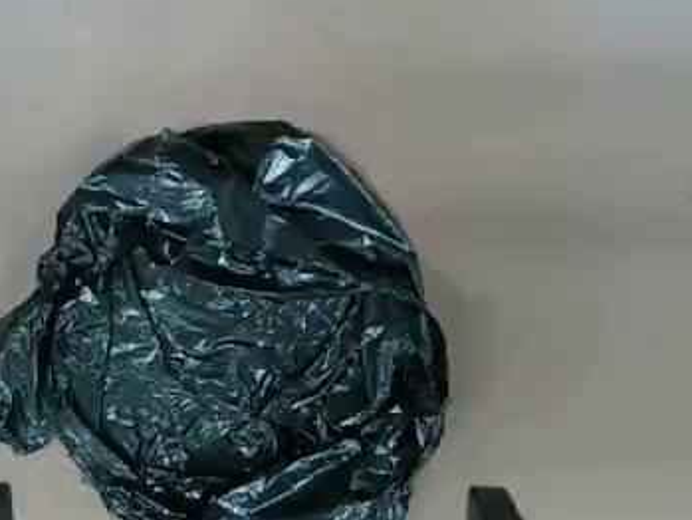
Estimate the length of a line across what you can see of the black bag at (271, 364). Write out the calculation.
Physical size ≈ 33.1 cm
Opposite edges: (49, 252), (435, 447)
Size in the image = sqrt((435 - 49)^2 + (447 - 252)^2) = 432 px
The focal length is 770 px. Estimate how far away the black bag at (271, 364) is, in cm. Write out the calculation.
Distance = focal length * physical size / size in the image = 770 * 33.1 / 432 = 59.0 cm
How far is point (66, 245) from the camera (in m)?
0.550
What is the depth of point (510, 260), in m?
0.606
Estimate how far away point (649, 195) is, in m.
0.590
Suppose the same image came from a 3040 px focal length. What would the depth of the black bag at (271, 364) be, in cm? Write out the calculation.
Distance = focal length * physical size / size in the image = 3040 * 33.1 / 432 = 232.9 cm
